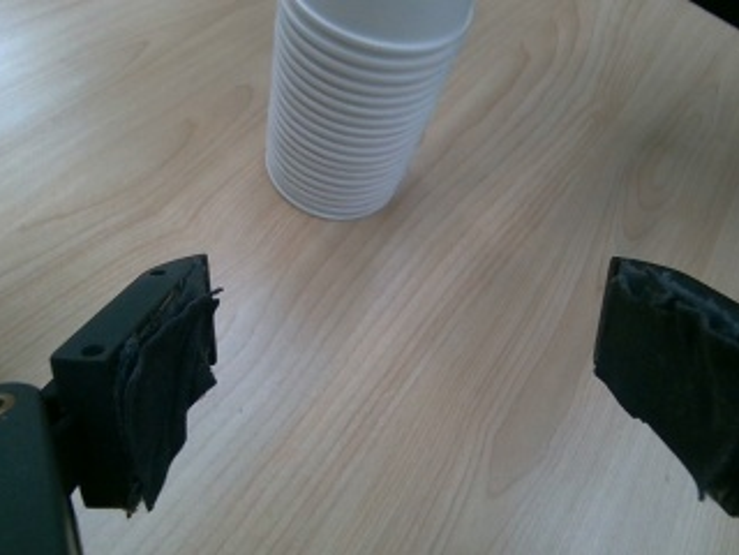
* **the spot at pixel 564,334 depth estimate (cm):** 24.9
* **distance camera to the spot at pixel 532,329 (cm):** 24.6
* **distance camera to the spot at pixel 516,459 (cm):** 21.3
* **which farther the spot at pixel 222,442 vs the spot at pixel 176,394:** spot at pixel 222,442
